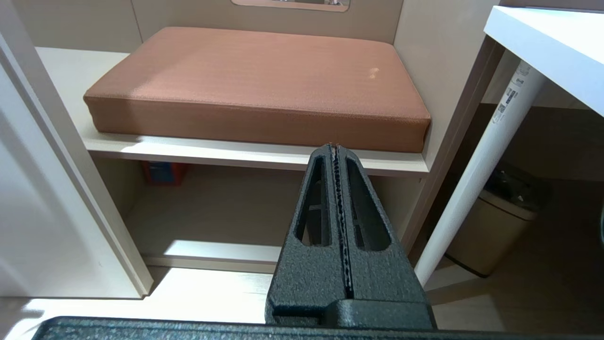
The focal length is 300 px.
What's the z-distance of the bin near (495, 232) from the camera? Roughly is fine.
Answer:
The bin near (495, 232) sits about 81 cm away.
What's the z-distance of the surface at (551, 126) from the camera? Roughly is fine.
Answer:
The surface at (551, 126) sits about 110 cm away.
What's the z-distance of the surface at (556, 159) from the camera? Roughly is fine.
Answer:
The surface at (556, 159) sits about 122 cm away.
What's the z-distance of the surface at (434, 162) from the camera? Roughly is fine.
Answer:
The surface at (434, 162) sits about 58 cm away.
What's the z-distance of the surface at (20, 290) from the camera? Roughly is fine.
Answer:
The surface at (20, 290) sits about 77 cm away.
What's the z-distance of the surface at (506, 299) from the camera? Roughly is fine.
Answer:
The surface at (506, 299) sits about 87 cm away.
